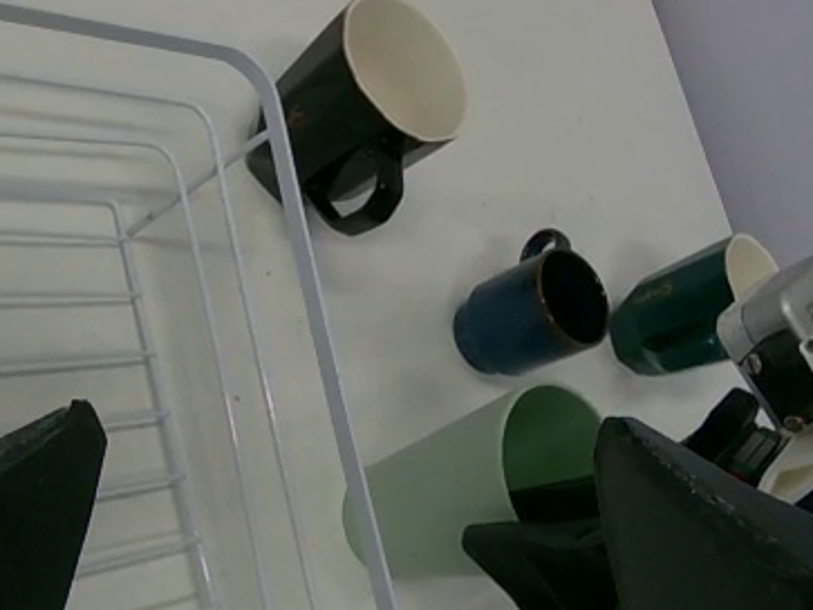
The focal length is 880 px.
To move the view from the black mug seen at (375, 95) over to the navy mug seen at (534, 315), should the frame pan right or left? Return JSON.
Answer: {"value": "right"}
Does a tool sliding straight from the navy mug seen at (534, 315) to the black mug seen at (375, 95) move toward the image's left edge? Return JSON.
Answer: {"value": "yes"}
Scanning this photo from top to bottom, which do you reach first, the navy mug seen at (534, 315) or the mint green tumbler seen at (451, 483)? Return JSON.
Answer: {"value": "the navy mug"}
If I put my fingers on the left side of the mint green tumbler seen at (451, 483), from the camera's view, are they between the mint green tumbler seen at (451, 483) and the dark green mug seen at (664, 321)? Return JSON.
Answer: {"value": "no"}
The dark green mug seen at (664, 321) sits toward which compass direction, west or east, if this photo was taken with the camera level and looking south? Return JSON.
Answer: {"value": "west"}
